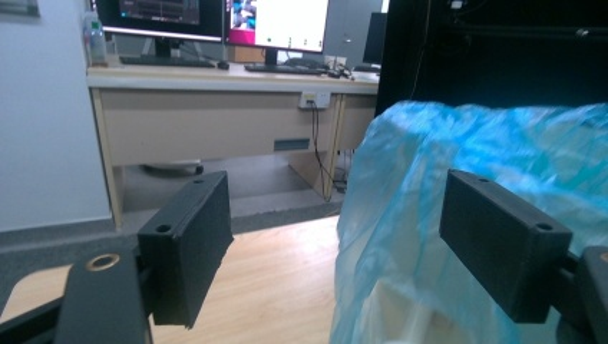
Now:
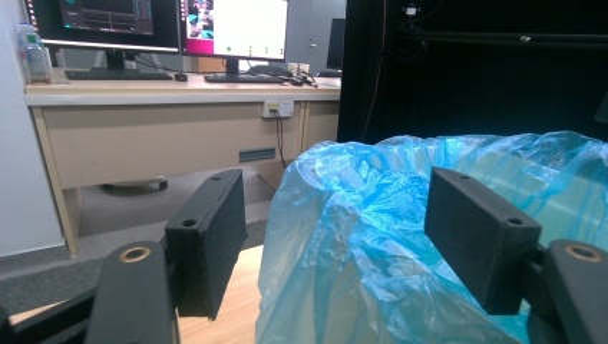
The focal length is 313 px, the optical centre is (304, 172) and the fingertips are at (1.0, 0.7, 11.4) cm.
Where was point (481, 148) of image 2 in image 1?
[551, 117]
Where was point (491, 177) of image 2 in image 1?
[557, 147]
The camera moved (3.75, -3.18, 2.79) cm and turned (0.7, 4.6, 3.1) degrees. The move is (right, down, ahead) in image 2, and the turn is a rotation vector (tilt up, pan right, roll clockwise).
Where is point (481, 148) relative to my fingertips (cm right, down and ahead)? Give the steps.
Match in image 1: (551, 117)
Lens distortion: small
Corrected for the turn = (551, 117) rotated by (-0.7, -4.6, -3.1) degrees = (509, 112)
Disparity in y = 112 − 148 = -36 px
Pixels from centre = 112 − 172 = -60 px
Depth = (focal length × move down − pixels from centre × move ahead) / disparity = (313 × (-3.18) − (-60) × 2.79) / (-36) = (-995.34 − (-167.4)) / (-36) = -827.94 / (-36) = 23.0 cm
Right of the camera = (x − centre x) × depth / focal length = (481 − 304) × 23.0 / 313 = 13.0 cm
Down from the camera = (y − centre y) × depth / focal length = (148 − 172) × 23.0 / 313 = -1.8 cm
Offset = (right, down, depth) − fingertips = (13.0, -1.8, 23.0) − (1.0, 0.7, 11.4) = (12.0, -2.5, 11.6) cm
Would closing now pinch that exact spot? no
